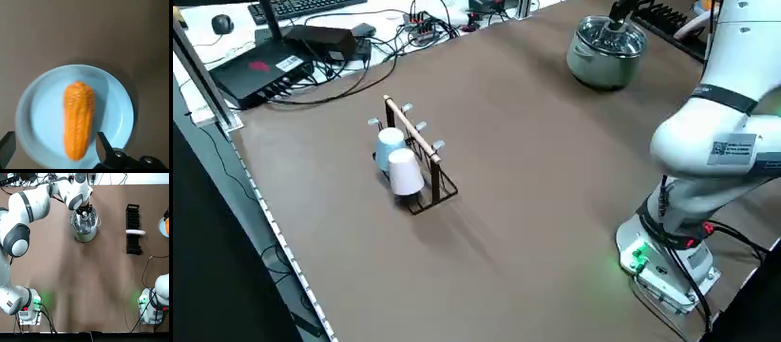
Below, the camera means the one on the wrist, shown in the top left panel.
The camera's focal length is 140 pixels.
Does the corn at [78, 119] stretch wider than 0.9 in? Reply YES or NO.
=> YES
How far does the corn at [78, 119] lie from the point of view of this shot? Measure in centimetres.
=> About 17.8 cm.
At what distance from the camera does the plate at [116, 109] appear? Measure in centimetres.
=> I'd say 21.8 cm.
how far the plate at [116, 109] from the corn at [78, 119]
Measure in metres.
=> Roughly 0.077 m in a straight line.
